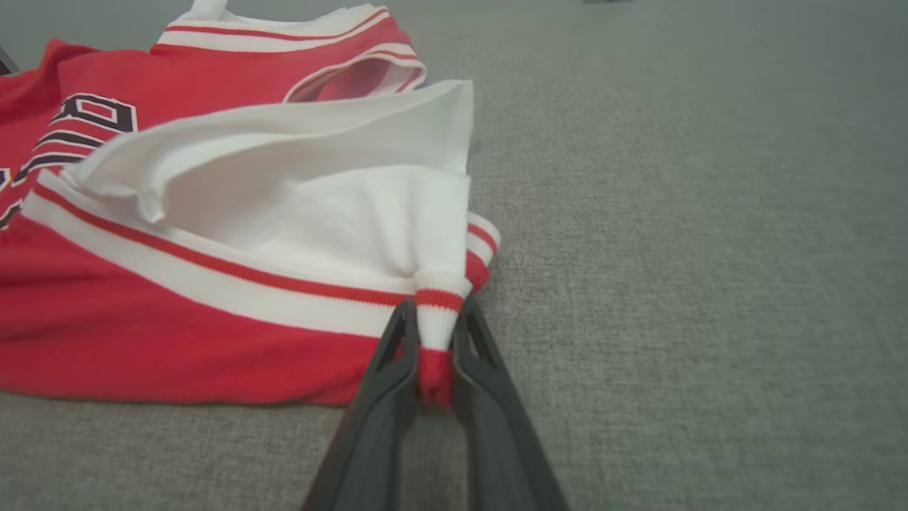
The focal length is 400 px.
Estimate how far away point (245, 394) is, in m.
0.104
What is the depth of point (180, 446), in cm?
9.9
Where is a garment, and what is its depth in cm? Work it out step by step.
Location: (200, 268)
Opposite edges: (201, 116), (205, 400)
Span in pixels = sqrt((205 - 201)**2 + (400 - 116)**2) = 284 px
Physical span ~ 7.9 cm
Depth = focal length * physical span / span in pixels = 400 * 7.9 / 284 = 11.1 cm
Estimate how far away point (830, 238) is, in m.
0.122
